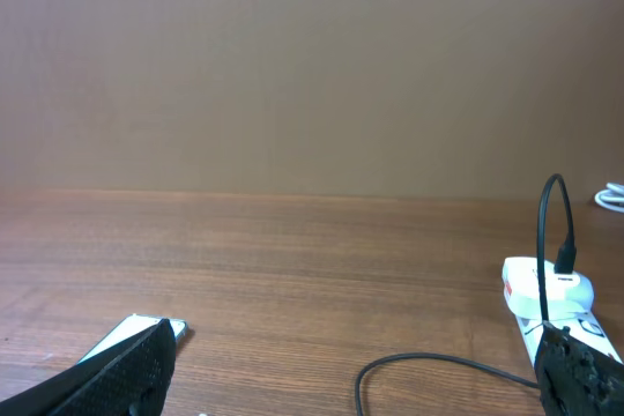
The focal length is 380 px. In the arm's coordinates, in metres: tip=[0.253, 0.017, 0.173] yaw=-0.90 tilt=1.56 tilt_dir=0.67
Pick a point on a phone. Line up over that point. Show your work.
Phone: pixel (133, 321)
Going straight down, the gripper lands: below the picture
Gap right in the picture ~ -0.223 m
Gap up in the picture ~ 0.209 m
Picture right, in the arm's axes = (cos(yaw), sin(yaw)) = (cos(-0.90), sin(-0.90)) = (0.622, -0.783)
Picture up, in the arm's axes = (-sin(yaw), cos(yaw)) = (0.783, 0.622)
Move = gap right * picture right + gap up * picture up = -0.223 * (0.622, -0.783) + 0.209 * (0.783, 0.622) = (0.025, 0.305) m
Target = tip + move = (0.253, 0.017) + (0.025, 0.305) = (0.278, 0.322) m
Distance to move = sqrt(0.025**2 + 0.305**2) = 0.306 m
Already lined up (within 0.02 m)? 0.306 >= 0.02, so no
